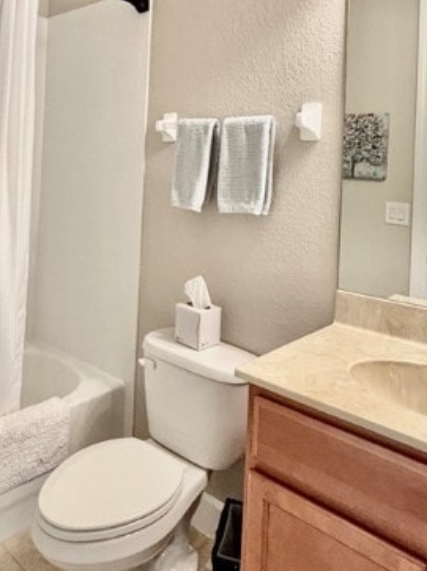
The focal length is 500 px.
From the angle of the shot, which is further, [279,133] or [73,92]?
[73,92]

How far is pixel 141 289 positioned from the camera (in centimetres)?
204

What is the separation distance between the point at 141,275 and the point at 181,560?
36.1 inches

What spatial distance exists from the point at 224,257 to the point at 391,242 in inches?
21.8

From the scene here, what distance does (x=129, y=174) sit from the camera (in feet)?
6.47

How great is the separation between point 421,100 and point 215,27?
743 millimetres

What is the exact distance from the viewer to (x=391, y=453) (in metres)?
1.01

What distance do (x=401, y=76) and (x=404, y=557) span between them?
1099mm

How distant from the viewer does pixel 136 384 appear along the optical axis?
7.03 ft

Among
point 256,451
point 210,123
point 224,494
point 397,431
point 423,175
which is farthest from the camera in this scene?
point 224,494

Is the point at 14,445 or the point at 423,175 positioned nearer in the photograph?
the point at 423,175

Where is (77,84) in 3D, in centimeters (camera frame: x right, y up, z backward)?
(-63, 93, -209)

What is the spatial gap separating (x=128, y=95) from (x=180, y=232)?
62cm

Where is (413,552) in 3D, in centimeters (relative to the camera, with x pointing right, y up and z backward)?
(32, -42, -102)

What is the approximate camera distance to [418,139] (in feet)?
4.56

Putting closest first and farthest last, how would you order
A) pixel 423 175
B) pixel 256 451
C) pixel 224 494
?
pixel 256 451, pixel 423 175, pixel 224 494

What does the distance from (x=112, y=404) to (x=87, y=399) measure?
0.15m

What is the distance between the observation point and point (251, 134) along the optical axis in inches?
62.2

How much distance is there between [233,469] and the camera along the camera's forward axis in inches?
75.4

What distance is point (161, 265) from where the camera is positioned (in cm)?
196

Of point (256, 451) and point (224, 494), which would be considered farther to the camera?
point (224, 494)

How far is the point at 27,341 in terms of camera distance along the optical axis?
8.06 feet

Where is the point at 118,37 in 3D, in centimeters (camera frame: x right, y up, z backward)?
(-40, 105, -189)
